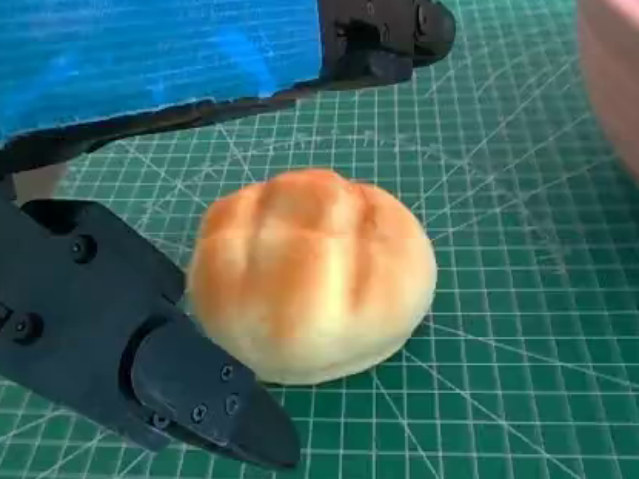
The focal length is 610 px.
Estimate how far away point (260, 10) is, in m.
0.078
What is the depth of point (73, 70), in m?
0.060
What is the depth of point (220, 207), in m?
0.196
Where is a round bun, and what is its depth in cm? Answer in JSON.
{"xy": [311, 274], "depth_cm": 16.8}
